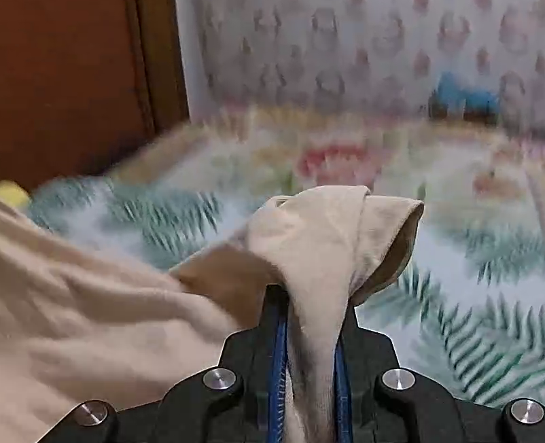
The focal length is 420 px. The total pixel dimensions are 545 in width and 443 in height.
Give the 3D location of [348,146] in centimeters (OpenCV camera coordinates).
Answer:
(22.0, -21.9, 120.9)

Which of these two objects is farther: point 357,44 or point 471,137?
point 357,44

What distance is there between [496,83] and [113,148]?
65.88 inches

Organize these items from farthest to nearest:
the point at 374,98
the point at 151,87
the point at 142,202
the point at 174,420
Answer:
1. the point at 374,98
2. the point at 151,87
3. the point at 142,202
4. the point at 174,420

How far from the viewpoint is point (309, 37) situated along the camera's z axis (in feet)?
6.490

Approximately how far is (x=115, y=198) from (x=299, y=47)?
5.984 ft

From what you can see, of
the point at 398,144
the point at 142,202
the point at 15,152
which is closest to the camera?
the point at 142,202

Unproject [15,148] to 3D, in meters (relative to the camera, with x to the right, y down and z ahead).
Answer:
(-0.664, -0.173, 0.929)

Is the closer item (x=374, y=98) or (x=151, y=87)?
(x=151, y=87)

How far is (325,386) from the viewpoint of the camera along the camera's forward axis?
0.090 metres

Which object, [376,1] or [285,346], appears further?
[376,1]

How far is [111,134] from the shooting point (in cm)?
125.6

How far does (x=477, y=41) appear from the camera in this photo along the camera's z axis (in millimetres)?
1669

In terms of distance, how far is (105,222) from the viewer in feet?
1.328

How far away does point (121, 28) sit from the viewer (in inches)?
47.14

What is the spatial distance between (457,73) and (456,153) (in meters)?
0.901

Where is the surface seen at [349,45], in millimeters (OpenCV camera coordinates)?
(369, -863, 1924)

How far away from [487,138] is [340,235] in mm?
1292

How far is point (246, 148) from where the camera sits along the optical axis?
121.5 cm

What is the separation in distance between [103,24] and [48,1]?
228 mm

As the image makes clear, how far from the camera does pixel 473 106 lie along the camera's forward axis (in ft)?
5.471

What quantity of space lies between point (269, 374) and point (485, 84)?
2.056 m

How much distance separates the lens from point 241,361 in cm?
8.5
